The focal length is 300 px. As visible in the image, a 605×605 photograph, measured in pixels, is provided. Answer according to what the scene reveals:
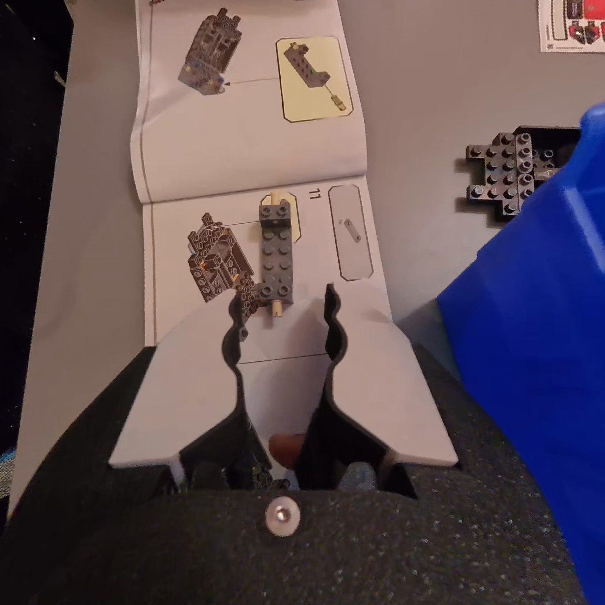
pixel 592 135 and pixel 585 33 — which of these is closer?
pixel 592 135

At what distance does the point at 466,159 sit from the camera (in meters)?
0.173

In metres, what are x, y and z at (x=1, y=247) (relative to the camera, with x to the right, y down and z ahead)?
(-0.202, -0.037, 0.188)

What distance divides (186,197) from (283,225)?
5.9 cm

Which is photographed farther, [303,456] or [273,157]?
[273,157]

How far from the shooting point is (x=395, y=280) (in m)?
0.158

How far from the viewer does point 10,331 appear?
200 mm

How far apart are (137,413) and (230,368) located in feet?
0.082

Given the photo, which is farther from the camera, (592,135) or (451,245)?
(451,245)

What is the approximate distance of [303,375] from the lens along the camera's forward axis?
0.145 metres

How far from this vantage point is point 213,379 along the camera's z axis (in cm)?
7.9

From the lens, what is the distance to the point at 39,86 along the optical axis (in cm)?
21.5

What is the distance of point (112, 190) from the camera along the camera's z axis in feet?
0.562

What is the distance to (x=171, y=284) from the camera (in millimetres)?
157

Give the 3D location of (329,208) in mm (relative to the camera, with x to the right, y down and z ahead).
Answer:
(14, -51, 166)

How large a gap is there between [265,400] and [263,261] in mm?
71

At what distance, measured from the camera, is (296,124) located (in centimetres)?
17.0

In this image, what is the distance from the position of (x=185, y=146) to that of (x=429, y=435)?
18.4cm

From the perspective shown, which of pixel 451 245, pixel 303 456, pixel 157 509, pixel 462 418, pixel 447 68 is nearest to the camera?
pixel 157 509

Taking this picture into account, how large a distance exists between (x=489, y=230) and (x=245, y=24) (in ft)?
0.647

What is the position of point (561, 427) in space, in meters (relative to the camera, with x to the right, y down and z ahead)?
(0.069, 0.034, 0.082)

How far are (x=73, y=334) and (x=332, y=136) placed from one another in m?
0.177

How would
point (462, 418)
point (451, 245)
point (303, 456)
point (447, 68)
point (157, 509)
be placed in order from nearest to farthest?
point (157, 509)
point (462, 418)
point (303, 456)
point (451, 245)
point (447, 68)
